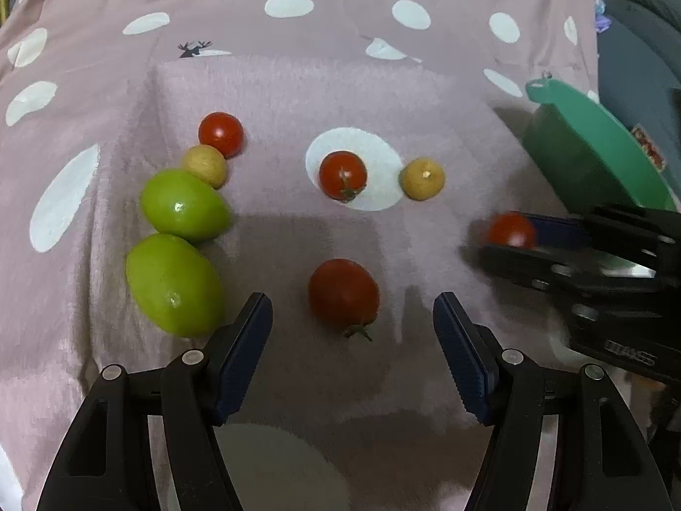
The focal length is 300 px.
Input: the large dark tomato @ (342,291) how wide
Output: 1.2 in
Input: How far is it from the yellow-green fruit @ (203,160) over to the large dark tomato @ (342,291)?
Output: 3.9 in
Input: Which of the two, the dark red tomato @ (220,130) or the large dark tomato @ (342,291), is further from the camera?
Output: the dark red tomato
